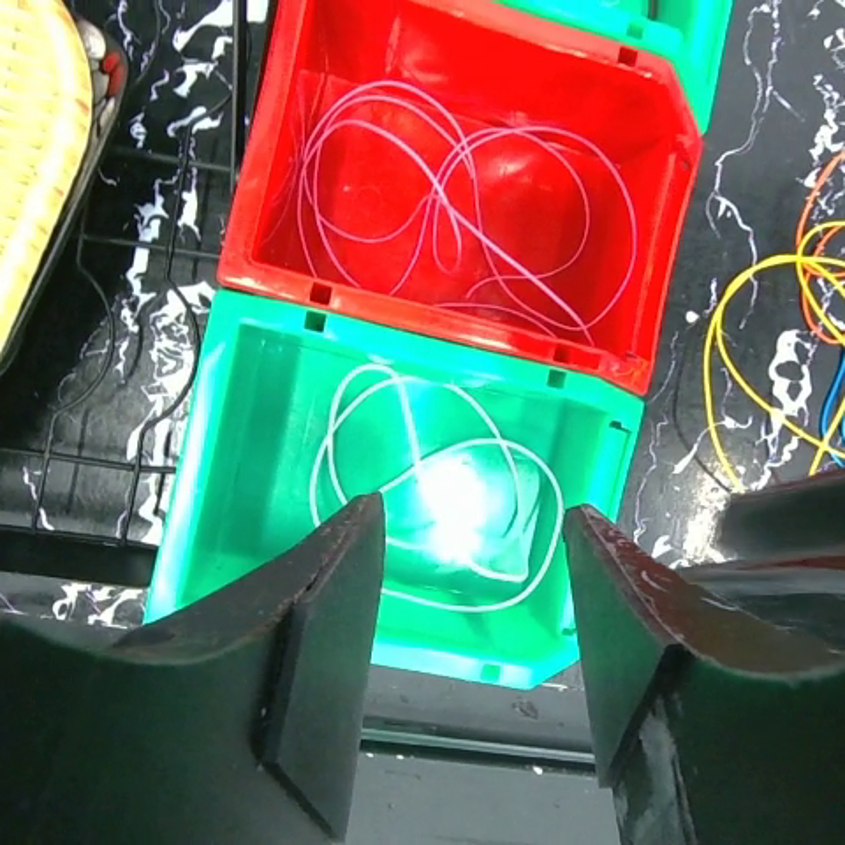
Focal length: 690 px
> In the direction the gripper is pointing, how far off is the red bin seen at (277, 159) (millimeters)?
About 139 millimeters
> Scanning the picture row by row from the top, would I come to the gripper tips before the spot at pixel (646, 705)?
Yes
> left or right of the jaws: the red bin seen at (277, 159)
Left
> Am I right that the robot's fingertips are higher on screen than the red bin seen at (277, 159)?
No
